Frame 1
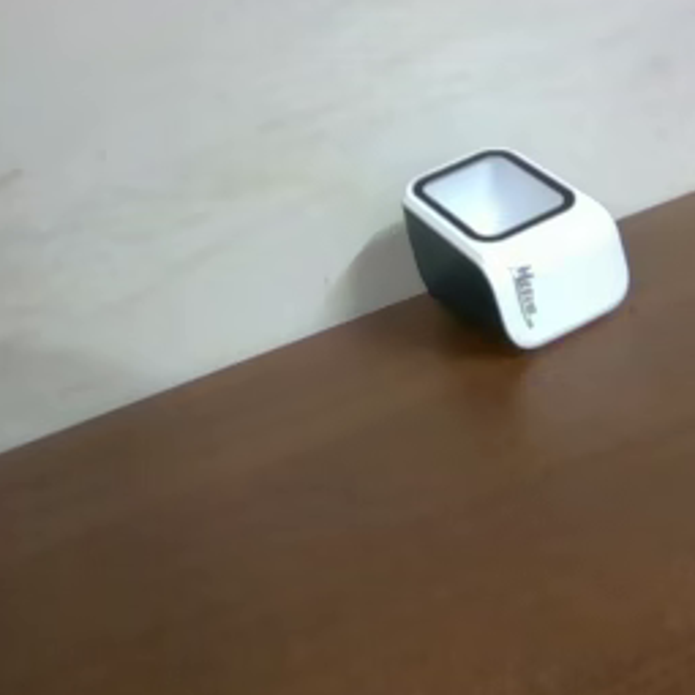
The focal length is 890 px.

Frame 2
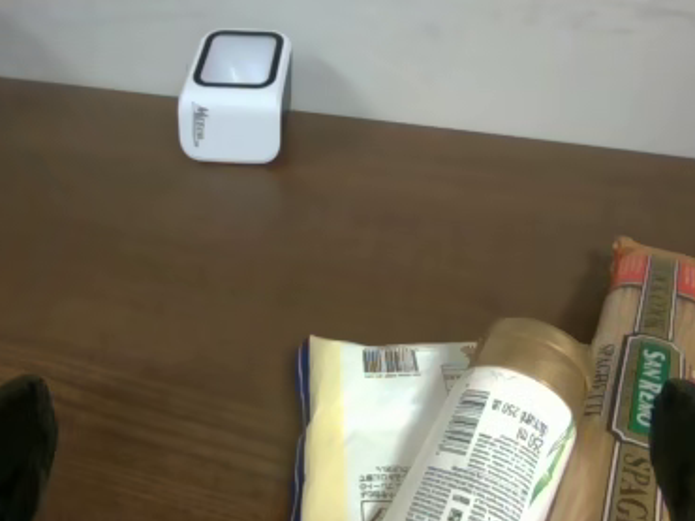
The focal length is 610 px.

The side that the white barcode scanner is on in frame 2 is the left.
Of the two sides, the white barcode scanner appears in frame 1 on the right.
